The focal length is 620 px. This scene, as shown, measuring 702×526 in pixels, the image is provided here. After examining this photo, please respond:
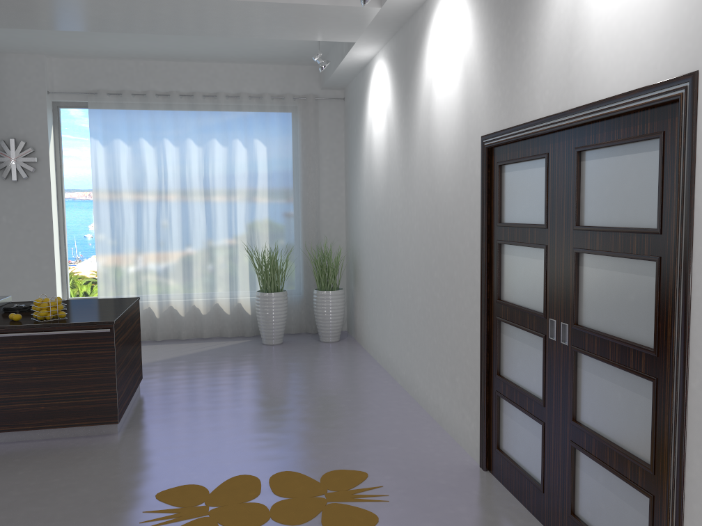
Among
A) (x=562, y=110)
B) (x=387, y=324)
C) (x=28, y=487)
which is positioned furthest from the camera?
(x=387, y=324)

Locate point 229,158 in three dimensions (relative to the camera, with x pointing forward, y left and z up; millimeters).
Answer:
(7826, 1540, 1328)

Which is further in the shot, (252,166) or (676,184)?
(252,166)

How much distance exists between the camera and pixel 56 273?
295 inches

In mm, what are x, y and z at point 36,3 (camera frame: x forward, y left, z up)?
(4629, 2357, 1945)

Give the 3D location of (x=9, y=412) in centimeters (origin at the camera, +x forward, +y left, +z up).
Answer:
(436, 241, -105)

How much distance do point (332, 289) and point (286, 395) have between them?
230cm

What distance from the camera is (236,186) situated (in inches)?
311

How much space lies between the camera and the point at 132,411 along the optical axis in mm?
5075

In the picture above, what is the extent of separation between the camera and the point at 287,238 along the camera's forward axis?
26.4ft

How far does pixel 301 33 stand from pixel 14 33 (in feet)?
10.4

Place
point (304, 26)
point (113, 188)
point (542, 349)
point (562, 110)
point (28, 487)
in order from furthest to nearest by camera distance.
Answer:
point (113, 188), point (304, 26), point (28, 487), point (542, 349), point (562, 110)

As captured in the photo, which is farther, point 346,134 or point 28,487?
point 346,134

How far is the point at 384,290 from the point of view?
623 centimetres

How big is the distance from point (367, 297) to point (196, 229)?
8.00 feet

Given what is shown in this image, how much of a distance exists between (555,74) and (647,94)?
70cm

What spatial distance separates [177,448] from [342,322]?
11.9 feet

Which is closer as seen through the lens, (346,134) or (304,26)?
(304,26)

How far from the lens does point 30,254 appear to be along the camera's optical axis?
7.40 metres

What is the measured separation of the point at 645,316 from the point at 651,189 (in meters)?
0.48

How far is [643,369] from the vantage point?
7.71 ft

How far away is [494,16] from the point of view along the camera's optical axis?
351 cm

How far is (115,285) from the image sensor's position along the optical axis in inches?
302
